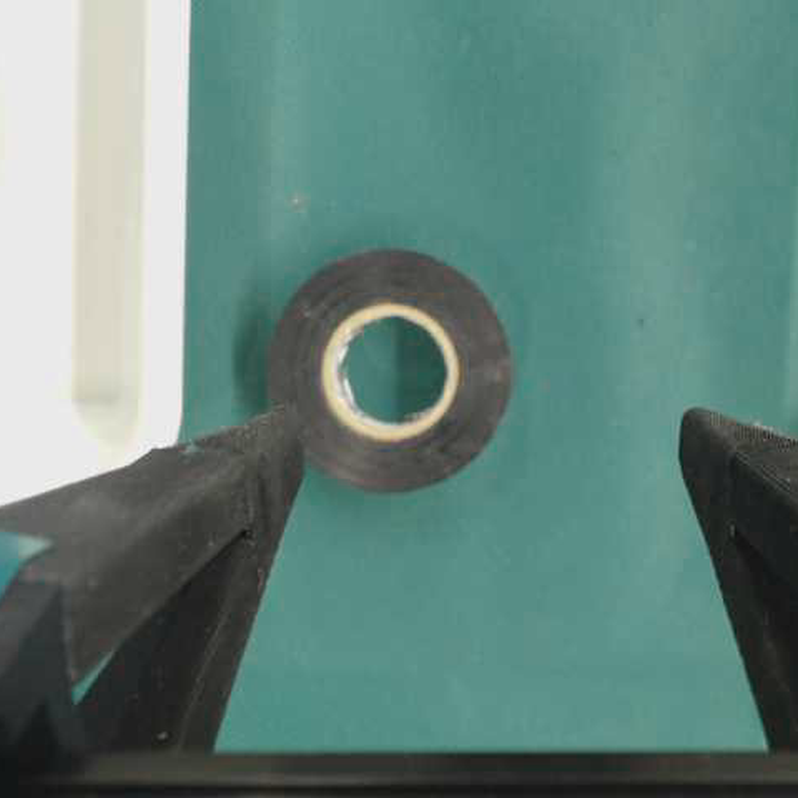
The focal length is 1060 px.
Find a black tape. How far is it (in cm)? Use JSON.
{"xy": [354, 283], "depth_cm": 28.4}
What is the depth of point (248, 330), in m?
0.302
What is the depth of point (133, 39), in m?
0.292
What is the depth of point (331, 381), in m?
0.288
